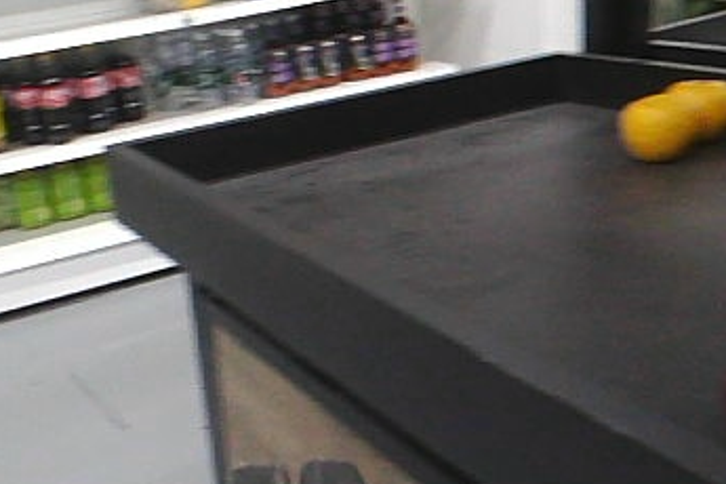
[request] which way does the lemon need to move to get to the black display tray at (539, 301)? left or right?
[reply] left
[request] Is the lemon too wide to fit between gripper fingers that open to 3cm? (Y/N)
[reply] Y
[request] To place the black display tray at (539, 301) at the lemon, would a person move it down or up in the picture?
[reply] up
